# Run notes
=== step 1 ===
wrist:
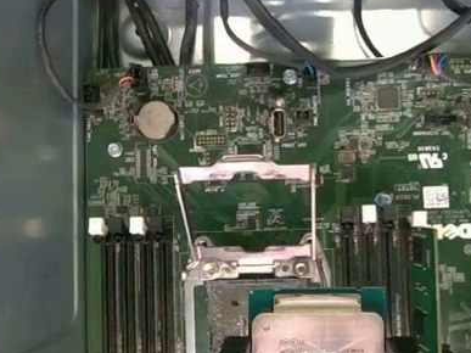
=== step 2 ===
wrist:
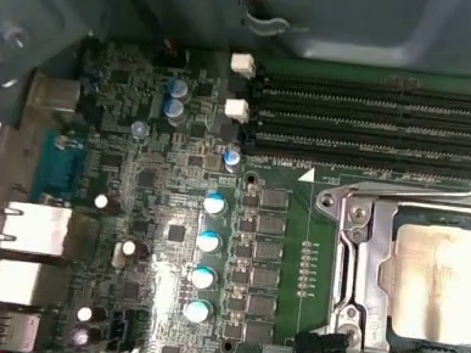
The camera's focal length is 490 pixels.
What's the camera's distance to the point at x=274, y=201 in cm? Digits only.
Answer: 19.0
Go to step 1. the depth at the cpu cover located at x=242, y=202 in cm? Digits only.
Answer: 25.5
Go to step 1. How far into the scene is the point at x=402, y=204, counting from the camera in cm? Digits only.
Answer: 24.3
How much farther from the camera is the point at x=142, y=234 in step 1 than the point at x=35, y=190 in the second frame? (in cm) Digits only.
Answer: 5.3
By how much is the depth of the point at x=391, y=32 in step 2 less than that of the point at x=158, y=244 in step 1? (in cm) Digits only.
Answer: 6.9
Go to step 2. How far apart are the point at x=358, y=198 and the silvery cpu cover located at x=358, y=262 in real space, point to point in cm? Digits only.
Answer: 2.6
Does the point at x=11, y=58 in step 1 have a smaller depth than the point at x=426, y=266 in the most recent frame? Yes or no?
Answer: No.
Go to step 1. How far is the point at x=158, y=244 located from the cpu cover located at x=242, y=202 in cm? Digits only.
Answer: 4.8
